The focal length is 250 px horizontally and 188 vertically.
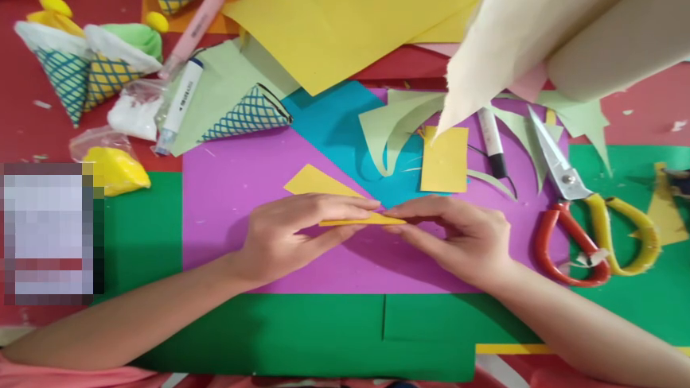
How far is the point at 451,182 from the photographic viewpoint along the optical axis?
24.4 cm

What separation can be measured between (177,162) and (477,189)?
0.294 metres

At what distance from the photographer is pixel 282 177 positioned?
0.248m

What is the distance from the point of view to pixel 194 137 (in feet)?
0.837

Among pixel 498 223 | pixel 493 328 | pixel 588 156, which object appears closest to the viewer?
pixel 498 223

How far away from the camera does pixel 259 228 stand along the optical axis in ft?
0.507

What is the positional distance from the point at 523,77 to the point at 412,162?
0.151 meters

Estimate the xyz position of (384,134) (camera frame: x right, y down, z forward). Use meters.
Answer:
(0.034, -0.068, 0.233)

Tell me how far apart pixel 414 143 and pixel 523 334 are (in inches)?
10.63

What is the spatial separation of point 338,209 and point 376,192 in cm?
9.4

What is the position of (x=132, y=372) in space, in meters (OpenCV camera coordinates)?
(-0.185, 0.203, 0.184)

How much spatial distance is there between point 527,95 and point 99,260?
0.465 meters

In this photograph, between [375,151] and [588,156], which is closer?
[375,151]

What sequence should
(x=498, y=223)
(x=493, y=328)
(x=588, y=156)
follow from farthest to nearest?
1. (x=588, y=156)
2. (x=493, y=328)
3. (x=498, y=223)

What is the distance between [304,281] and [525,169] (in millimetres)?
259

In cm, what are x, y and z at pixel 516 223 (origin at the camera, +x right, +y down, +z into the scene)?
(16.7, 3.9, 24.4)

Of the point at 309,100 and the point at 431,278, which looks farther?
the point at 309,100

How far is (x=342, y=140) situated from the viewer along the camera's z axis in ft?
0.837

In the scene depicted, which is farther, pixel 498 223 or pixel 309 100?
pixel 309 100

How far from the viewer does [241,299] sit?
21.1 centimetres

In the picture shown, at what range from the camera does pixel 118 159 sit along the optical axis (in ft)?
0.738

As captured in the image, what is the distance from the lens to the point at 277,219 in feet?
0.499

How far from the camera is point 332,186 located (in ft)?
0.805
